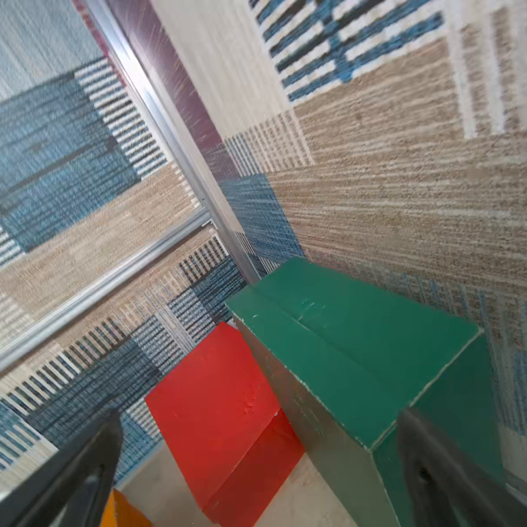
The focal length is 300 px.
Q: How far forward, along the gripper's axis, is the green shoebox located at (359, 354) from the tips of the jaws in millimeters? A rough figure will do. Return JSON.
A: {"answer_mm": 115}
Q: Is the green shoebox located at (359, 354) left or right of the gripper, and by how much in millimeters? A rough figure will do. Return JSON. Use signs: + is right.
A: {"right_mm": 77}
